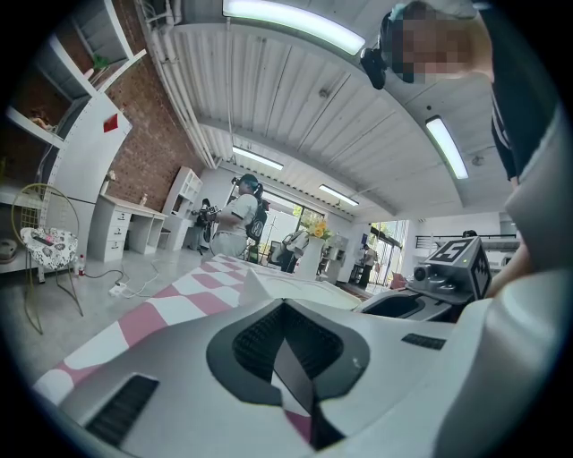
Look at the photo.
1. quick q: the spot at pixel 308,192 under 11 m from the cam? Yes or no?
yes
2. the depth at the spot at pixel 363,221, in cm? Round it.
469 cm
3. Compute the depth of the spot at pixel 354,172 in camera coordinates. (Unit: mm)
2831 mm
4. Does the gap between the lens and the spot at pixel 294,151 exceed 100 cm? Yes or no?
yes
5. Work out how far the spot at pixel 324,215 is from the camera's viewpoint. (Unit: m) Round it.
4.97 m
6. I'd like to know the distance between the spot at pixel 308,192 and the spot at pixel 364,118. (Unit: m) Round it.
3.31 m
